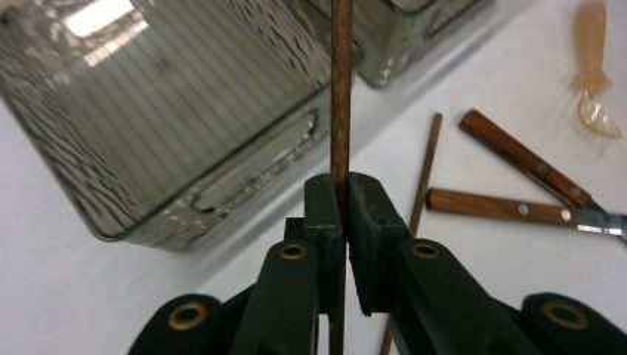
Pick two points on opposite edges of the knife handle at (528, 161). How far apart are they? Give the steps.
True size ≈ 9.8 cm
Endpoints: (464, 116), (588, 203)
Size in pixels = √((588 - 464)² + (203 - 116)²) = 151 px
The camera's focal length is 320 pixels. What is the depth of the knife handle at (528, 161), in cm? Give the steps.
Depth = focal length · true size / size in pixels = 320 · 9.8 / 151 = 20.8 cm
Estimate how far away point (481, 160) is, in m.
0.228
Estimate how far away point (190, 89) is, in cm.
23.9
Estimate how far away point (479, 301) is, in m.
0.053
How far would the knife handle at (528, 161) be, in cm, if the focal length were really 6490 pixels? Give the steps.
Depth = focal length · true size / size in pixels = 6490 · 9.8 / 151 = 421.2 cm
